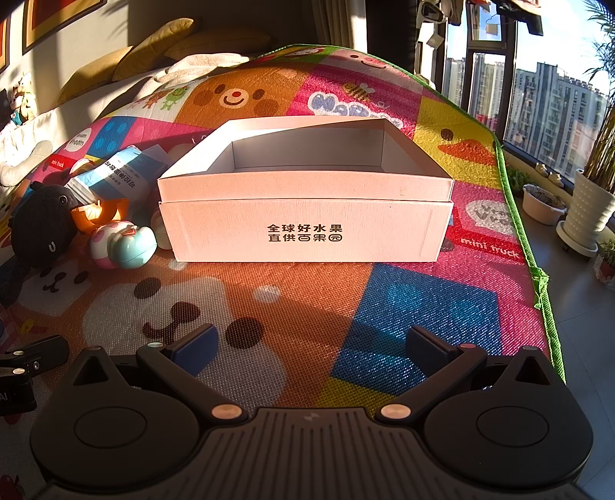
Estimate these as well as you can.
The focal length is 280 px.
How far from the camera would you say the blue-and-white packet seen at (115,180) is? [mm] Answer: 236 mm
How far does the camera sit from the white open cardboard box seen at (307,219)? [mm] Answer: 177 mm
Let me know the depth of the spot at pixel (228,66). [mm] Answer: 729 mm
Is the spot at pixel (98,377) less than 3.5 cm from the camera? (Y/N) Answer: N
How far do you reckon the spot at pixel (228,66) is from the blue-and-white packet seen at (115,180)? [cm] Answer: 72.3 cm
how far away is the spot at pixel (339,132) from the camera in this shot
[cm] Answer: 32.4 cm
